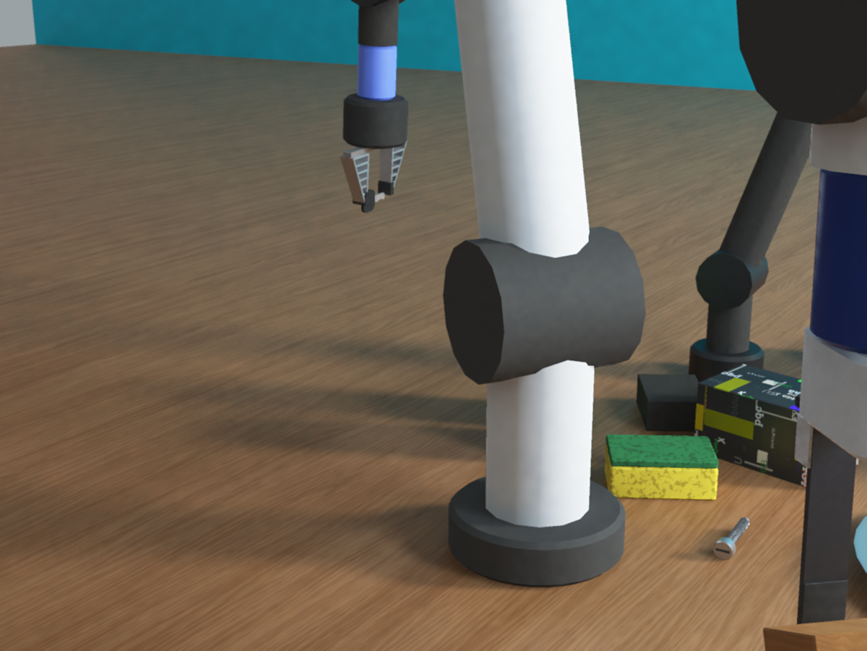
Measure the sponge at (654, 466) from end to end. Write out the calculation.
Actual size ≈ 8.9 cm
Edge pixels: (604, 466), (716, 468)
Size in the image = sqrt((716 - 604)^2 + (468 - 466)^2) = 112 px
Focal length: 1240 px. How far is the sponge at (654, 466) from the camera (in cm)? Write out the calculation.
Depth = focal length * actual size / size in the image = 1240 * 8.9 / 112 = 98.5 cm
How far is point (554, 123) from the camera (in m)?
0.827
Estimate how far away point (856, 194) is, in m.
0.520
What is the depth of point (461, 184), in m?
2.318
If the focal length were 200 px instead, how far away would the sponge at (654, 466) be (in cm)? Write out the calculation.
Depth = focal length * actual size / size in the image = 200 * 8.9 / 112 = 15.9 cm
